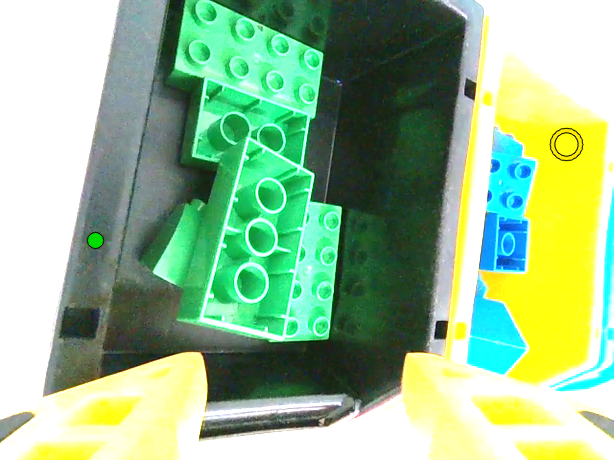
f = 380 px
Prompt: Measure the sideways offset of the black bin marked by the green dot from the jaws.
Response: left 4.4 centimetres

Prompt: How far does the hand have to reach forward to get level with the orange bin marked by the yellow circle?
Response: 14.6 centimetres

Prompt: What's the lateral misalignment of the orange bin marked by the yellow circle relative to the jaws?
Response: right 15.2 centimetres

